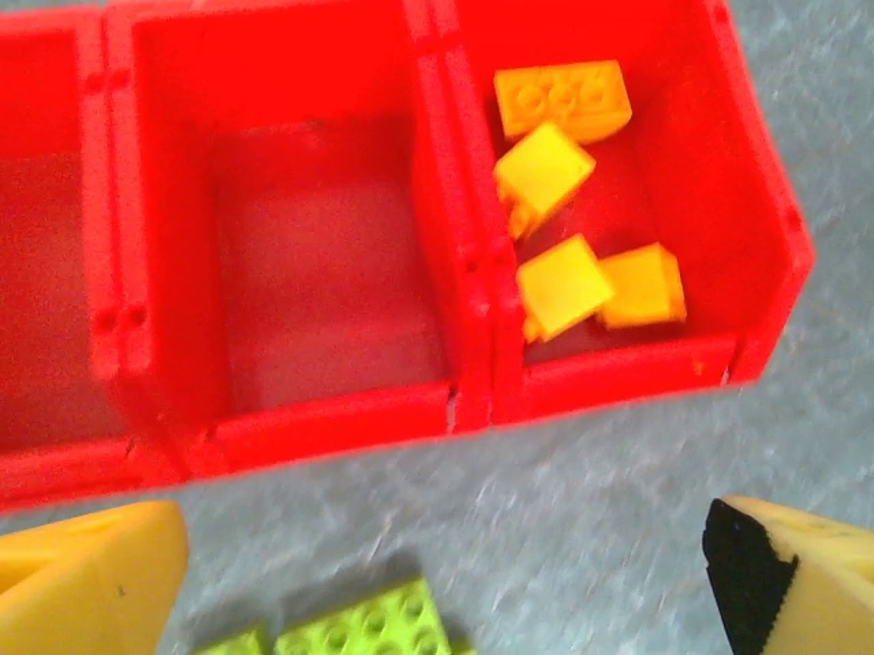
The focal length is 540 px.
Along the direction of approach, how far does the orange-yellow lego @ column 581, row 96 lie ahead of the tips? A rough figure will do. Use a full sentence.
Moving straight along its axis, the tool tip reaches the level of the orange-yellow lego @ column 581, row 96 after 22 centimetres.

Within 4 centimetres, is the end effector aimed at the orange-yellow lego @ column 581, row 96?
No.

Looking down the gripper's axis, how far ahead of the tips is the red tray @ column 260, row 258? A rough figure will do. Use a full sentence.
Along the gripper's pointing direction, the red tray @ column 260, row 258 lies ahead of the fingertips by 18 centimetres.

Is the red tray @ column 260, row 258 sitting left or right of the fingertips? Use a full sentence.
With respect to the fingers, the red tray @ column 260, row 258 is located on the left.

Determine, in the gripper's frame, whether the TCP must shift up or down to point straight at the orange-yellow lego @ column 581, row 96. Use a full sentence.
In the end effector's frame, pointing straight at the orange-yellow lego @ column 581, row 96 requires the gripper to move up.

